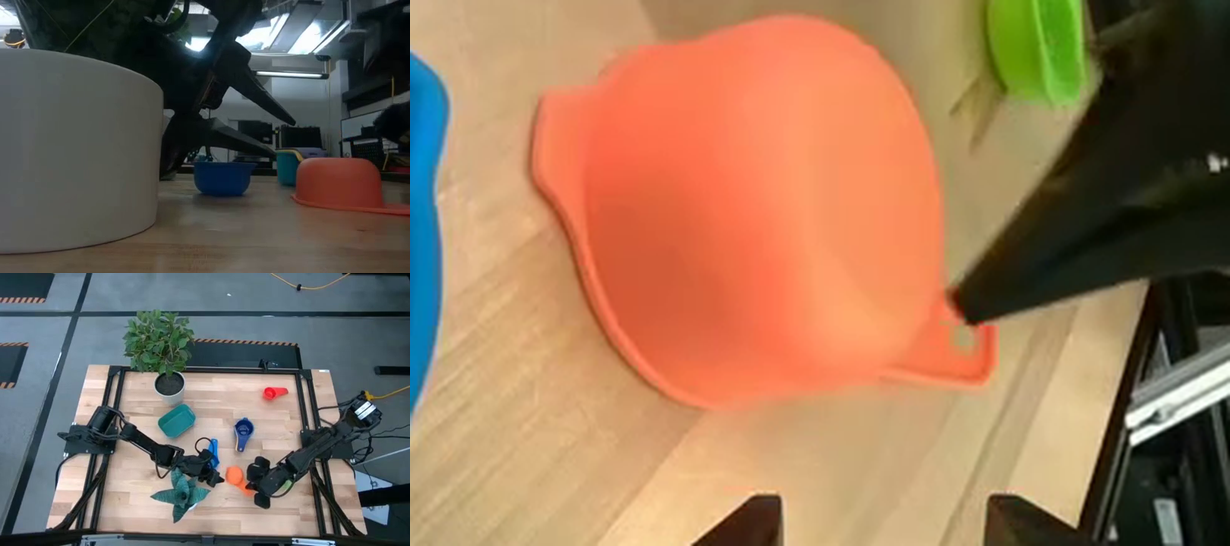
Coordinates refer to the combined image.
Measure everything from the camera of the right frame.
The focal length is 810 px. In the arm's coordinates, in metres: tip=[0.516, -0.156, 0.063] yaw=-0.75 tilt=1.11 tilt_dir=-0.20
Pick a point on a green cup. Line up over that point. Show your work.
Green cup: pixel (1038, 16)
Spot straight below the gripper: (584, 520)
Offset right in the image ≈ 0.160 m
Offset up in the image ≈ 0.167 m
Image right, in the arm's axes = (cos(yaw), sin(yaw)) = (cos(-0.75), sin(-0.75)) = (0.732, -0.682)
Image up, in the arm's axes = (-sin(yaw), cos(yaw)) = (0.682, 0.732)
Move = offset right · image right + offset up · image up = 0.160 · (0.732, -0.682) + 0.167 · (0.682, 0.732) = (0.231, 0.013) m
New position = tip + move = (0.516, -0.156) + (0.231, 0.013) = (0.747, -0.143) m
Distance to move = √(0.231² + 0.013²) = 0.231 m
Lined up before the move (within 0.02 m)? 0.231 ≥ 0.02, so no
